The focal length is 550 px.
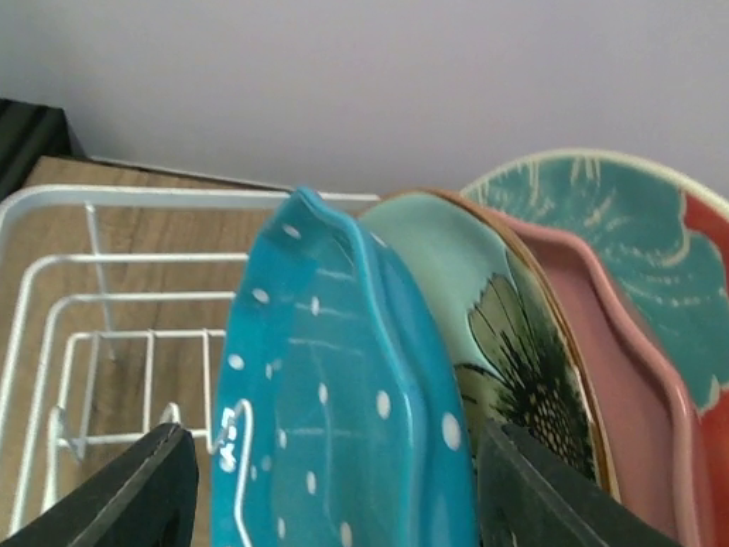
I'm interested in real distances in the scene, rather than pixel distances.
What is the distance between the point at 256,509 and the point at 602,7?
404 millimetres

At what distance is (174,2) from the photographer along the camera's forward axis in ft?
1.267

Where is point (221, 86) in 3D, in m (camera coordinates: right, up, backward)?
(-0.117, 0.153, -0.439)

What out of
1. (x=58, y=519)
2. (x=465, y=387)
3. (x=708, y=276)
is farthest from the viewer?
(x=465, y=387)

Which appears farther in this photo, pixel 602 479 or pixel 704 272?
pixel 704 272

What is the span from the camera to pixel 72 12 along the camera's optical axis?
1.273 feet

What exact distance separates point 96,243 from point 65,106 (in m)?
0.255

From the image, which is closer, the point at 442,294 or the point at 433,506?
the point at 433,506

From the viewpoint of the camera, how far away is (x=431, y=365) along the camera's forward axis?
0.418 feet

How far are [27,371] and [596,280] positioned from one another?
29.2 cm

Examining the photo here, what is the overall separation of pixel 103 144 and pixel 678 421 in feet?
1.584

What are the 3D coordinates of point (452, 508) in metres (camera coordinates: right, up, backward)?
(0.018, -0.048, -0.115)

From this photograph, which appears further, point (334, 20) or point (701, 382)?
point (334, 20)

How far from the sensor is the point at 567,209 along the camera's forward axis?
0.678 ft

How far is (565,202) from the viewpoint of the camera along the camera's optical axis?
0.677ft

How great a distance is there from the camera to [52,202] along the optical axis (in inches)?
9.24

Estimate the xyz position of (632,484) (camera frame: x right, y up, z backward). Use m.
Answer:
(0.067, -0.053, -0.144)

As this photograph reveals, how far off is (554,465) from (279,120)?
1.405ft

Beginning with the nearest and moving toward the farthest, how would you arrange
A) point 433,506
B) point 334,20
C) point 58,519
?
1. point 58,519
2. point 433,506
3. point 334,20

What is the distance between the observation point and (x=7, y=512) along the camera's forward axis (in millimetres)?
251

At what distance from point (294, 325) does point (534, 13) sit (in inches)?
12.54

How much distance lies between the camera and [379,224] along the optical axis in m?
0.215

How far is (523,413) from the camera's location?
0.513 ft
